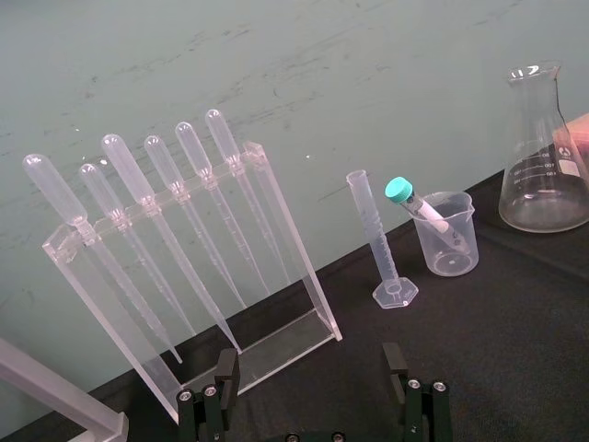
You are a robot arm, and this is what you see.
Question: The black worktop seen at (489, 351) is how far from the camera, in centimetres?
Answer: About 24.7 centimetres.

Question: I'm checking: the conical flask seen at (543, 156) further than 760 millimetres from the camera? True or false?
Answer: false

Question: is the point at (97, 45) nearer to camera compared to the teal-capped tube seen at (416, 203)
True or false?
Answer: false

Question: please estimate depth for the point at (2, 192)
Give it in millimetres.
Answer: 506 millimetres, roughly.

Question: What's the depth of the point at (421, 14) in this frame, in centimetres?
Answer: About 61.4 centimetres from the camera.

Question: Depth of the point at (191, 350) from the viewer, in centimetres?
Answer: 38.8 centimetres, roughly.

